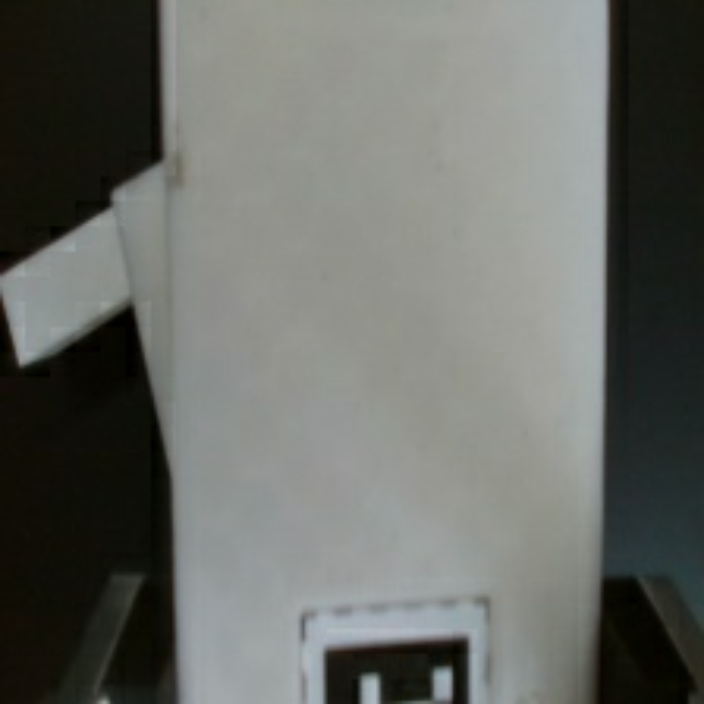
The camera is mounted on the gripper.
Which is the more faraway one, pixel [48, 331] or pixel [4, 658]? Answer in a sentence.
Pixel [4, 658], it's more distant.

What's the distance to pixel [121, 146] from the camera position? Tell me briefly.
Depth: 21.9 centimetres.

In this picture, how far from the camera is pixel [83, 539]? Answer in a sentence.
Its depth is about 22.5 centimetres.

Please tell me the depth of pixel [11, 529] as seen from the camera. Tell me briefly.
Maybe 22.1 centimetres.

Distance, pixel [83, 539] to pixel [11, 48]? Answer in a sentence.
I'd say 12.4 centimetres.

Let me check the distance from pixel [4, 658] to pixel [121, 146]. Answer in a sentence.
They're about 14.1 centimetres apart.

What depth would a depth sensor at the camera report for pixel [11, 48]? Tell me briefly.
21.2 centimetres from the camera.

